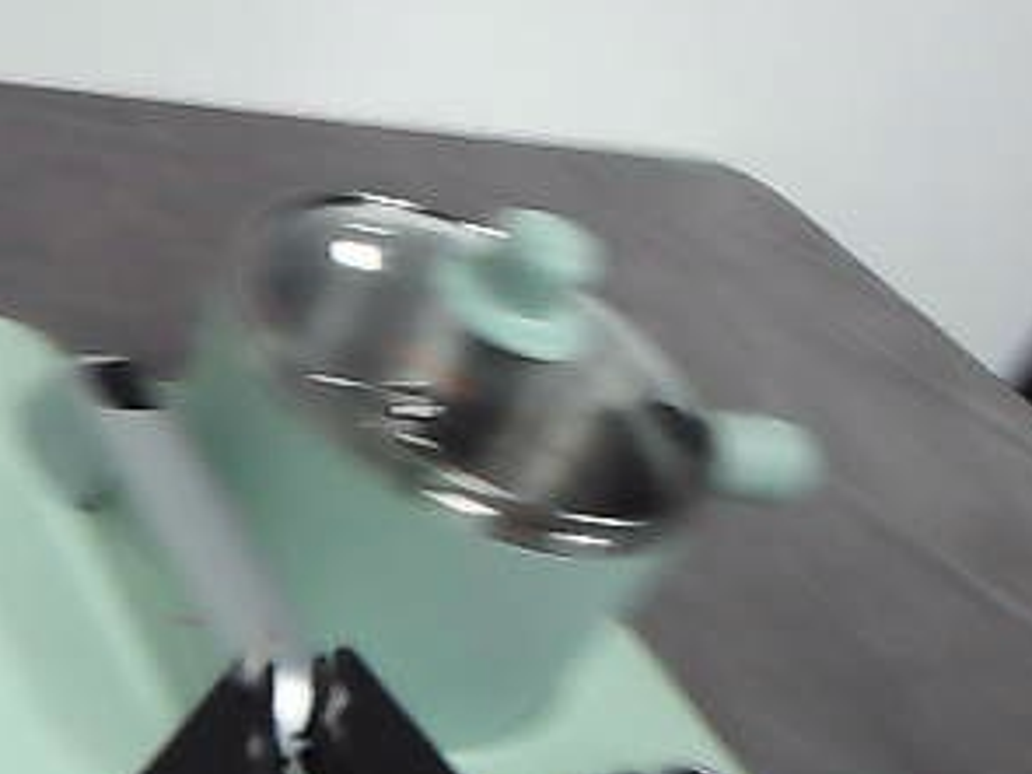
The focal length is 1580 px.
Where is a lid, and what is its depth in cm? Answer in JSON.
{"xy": [453, 348], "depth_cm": 45.9}
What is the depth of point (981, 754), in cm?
67.0
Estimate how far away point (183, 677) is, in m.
0.377
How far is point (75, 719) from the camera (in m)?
0.366
